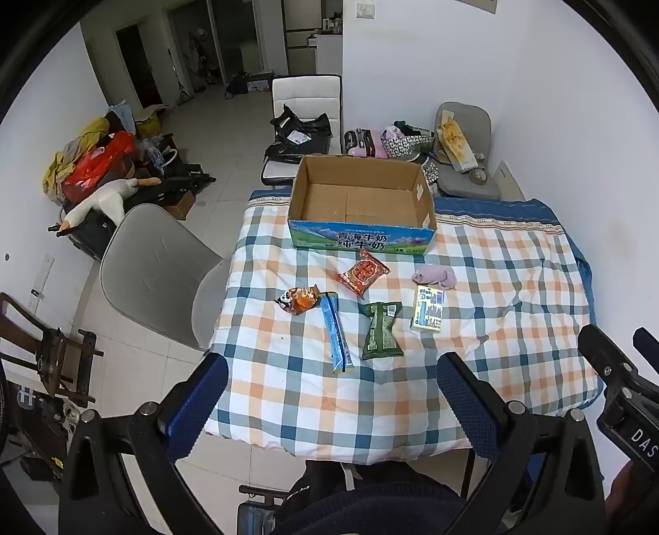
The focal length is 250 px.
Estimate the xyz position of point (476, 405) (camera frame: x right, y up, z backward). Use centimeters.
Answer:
(5.4, -4.7, -7.5)

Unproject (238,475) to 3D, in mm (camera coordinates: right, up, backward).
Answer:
(-459, -965, -900)

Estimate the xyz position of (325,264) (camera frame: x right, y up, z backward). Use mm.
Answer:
(-15, 36, -604)

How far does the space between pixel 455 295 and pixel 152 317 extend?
884 mm

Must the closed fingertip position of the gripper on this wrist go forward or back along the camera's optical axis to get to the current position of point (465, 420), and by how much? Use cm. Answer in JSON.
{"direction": "back", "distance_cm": 5.0}

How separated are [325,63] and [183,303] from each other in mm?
2528

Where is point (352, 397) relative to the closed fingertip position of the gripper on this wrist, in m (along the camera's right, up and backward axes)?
(0.040, -0.193, -0.317)

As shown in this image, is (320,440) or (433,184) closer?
(320,440)

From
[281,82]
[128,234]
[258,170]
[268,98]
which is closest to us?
[128,234]

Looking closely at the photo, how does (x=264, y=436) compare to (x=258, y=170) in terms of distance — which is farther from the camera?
(x=258, y=170)

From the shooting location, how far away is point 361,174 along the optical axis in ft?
2.27

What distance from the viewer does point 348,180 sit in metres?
0.72

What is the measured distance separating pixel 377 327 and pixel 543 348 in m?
0.51

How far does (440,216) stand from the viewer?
2.249 feet

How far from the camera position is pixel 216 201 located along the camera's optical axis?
1.75 metres

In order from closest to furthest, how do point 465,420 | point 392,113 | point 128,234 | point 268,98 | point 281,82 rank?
point 465,420 → point 128,234 → point 281,82 → point 392,113 → point 268,98

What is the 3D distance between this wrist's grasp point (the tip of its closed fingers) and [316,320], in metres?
0.40

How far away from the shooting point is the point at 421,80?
3.336 feet

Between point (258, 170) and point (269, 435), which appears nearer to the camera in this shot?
point (269, 435)

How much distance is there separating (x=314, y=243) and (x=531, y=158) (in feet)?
3.98

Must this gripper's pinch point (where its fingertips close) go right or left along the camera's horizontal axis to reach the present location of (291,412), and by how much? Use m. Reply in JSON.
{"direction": "left", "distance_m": 0.077}

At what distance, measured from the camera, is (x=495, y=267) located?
0.60 metres

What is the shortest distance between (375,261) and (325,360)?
25.6 centimetres

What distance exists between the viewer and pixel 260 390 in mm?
455

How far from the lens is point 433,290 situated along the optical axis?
20.66 inches

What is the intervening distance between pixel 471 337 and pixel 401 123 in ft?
4.24

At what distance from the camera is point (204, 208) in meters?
1.73
